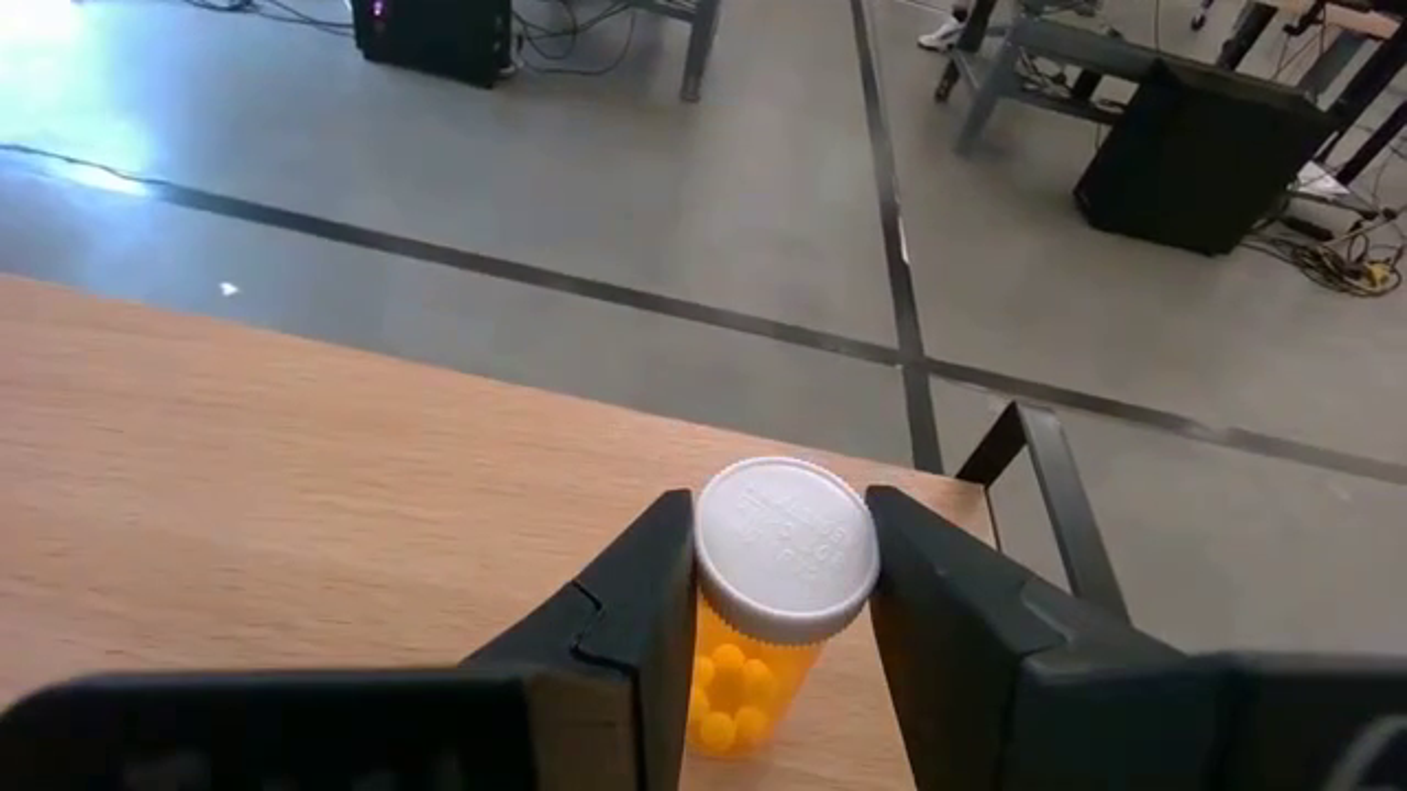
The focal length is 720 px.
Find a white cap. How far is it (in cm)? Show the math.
Location: (783, 526)
Opposite edges: (787, 458), (787, 642)
Apparent span = 642 - 458 = 184 px
Real span ≈ 2.6 cm
Depth = focal length · real span / apparent span = 720 · 2.6 / 184 = 10.2 cm
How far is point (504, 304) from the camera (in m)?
1.725
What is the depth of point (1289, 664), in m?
0.036
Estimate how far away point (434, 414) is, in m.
0.185
